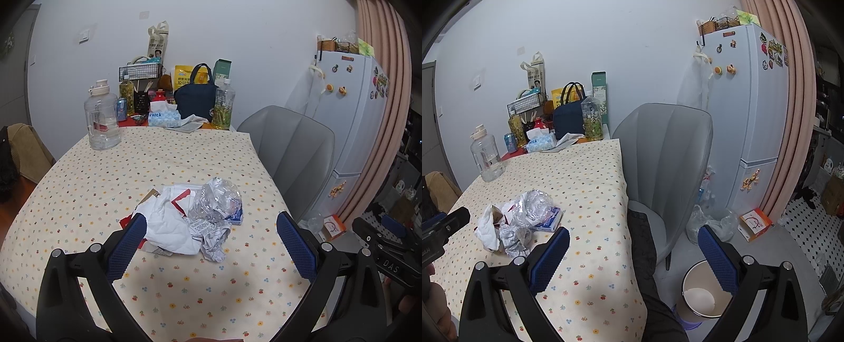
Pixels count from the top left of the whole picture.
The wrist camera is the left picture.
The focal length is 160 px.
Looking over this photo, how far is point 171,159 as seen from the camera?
0.449 m

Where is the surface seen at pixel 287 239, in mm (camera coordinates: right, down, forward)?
(49, 46, 90)

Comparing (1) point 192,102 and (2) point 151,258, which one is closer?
(2) point 151,258

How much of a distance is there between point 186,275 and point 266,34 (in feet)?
4.331

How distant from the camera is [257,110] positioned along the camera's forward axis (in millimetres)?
1128

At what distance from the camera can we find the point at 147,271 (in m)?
0.188

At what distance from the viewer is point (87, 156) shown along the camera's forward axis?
16.06 inches

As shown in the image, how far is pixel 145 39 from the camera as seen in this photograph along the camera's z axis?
28.33 inches

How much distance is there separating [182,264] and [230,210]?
0.127 metres

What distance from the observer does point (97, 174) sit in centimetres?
34.9

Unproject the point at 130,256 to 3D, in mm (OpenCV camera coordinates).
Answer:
(-48, 53, 79)

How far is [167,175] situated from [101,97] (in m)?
0.328

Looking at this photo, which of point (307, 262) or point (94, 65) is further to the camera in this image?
point (94, 65)

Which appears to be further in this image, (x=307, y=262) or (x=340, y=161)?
(x=340, y=161)

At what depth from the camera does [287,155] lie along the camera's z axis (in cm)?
66.0

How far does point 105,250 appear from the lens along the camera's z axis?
6.2 cm

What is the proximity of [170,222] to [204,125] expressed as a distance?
61.6 centimetres
